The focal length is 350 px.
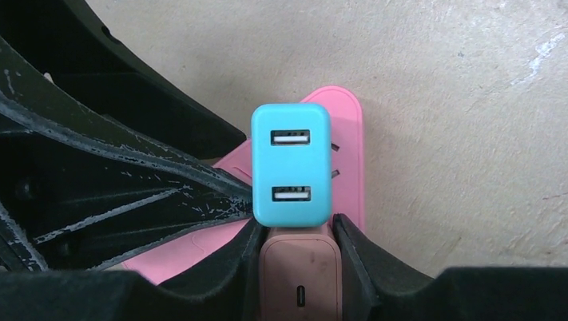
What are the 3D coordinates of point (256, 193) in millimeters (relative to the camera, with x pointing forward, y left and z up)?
(111, 8, -11)

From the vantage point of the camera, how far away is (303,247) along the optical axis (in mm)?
112

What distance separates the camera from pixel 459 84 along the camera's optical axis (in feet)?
0.54

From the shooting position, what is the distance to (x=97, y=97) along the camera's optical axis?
150 mm

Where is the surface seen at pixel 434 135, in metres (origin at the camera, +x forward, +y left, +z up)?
(0.168, -0.075, 0.013)

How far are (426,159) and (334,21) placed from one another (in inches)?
3.40

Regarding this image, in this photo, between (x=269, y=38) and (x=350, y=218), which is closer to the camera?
(x=350, y=218)

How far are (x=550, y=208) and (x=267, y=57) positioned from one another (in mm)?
161

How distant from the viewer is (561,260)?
153 millimetres

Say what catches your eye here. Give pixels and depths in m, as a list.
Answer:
- dusty-pink plug [300, 283]: 0.113 m
- teal two-port plug [291, 164]: 0.110 m

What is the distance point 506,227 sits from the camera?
160 mm

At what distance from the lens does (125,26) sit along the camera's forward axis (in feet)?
0.72

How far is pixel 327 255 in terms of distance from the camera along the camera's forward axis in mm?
112

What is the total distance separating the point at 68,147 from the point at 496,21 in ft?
0.60

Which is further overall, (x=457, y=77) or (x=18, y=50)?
(x=457, y=77)

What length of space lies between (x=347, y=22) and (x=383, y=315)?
0.506ft

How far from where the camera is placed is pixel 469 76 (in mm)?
162

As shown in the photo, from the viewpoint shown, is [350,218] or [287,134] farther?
[350,218]
